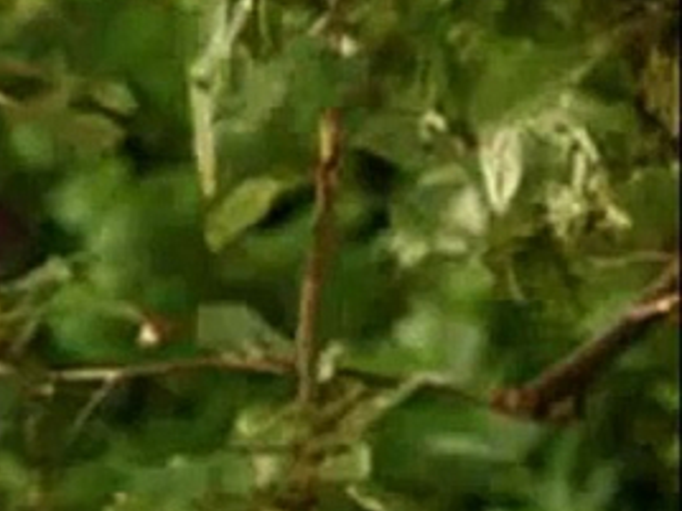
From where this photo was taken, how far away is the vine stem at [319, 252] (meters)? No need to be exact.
Approximately 2.69m.

